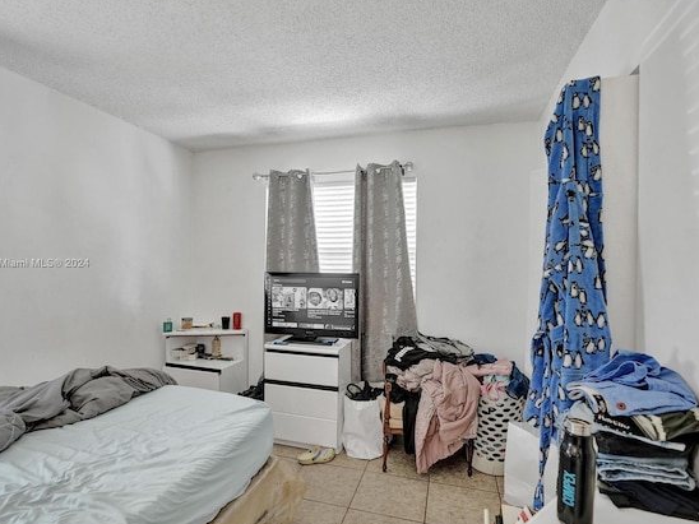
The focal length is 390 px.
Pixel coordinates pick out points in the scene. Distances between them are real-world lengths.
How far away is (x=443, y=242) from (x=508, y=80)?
1.32 m

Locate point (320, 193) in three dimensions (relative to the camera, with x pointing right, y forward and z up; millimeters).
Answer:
(-278, 3683, 653)

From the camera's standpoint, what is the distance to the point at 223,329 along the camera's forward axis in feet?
12.3

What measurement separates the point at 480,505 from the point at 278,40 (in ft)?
9.54

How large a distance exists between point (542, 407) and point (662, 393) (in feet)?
1.72

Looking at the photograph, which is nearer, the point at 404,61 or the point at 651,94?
the point at 651,94

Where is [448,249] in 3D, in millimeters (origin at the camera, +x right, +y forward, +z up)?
(842, 3368, 108)

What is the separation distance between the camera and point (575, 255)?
1.36 meters

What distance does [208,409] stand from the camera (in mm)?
2008

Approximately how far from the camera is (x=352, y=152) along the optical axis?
11.7ft

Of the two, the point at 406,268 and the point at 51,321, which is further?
the point at 406,268

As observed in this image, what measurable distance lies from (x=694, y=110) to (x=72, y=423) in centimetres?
265

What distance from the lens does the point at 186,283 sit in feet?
13.0

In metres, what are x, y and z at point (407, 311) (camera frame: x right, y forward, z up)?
(0.49, 3.35, -0.43)

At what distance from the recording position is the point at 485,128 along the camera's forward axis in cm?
330

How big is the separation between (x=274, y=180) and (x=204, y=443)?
2.52 m

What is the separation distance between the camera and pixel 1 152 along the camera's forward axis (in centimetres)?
227

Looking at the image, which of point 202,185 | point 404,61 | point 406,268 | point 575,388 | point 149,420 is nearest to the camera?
point 575,388

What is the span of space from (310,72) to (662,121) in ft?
5.94

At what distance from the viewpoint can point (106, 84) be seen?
2518 millimetres

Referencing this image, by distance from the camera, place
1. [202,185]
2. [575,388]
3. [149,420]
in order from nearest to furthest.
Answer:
[575,388], [149,420], [202,185]

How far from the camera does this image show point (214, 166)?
13.0ft

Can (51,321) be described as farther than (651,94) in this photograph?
Yes
